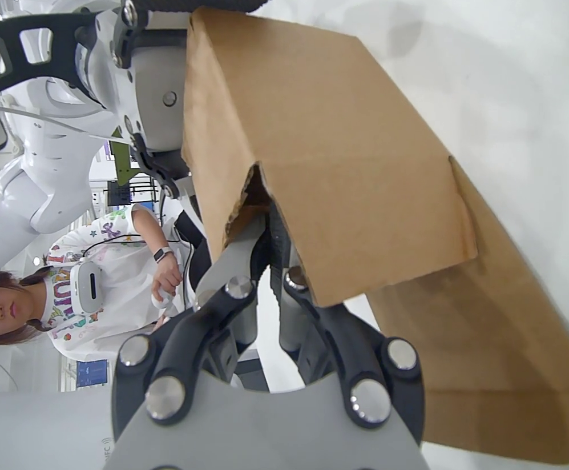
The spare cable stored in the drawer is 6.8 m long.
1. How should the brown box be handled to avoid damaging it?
Grip gently without crushing or tearing it.
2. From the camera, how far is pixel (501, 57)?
~77 millimetres
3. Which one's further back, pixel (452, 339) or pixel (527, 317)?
Pixel (452, 339)
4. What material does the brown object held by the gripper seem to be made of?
It seems to be made of cardboard.
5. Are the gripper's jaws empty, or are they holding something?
The jaws are holding the edge of the brown object.
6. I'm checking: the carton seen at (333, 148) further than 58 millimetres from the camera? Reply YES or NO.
YES
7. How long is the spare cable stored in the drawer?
The spare cable is 6.8 m long.
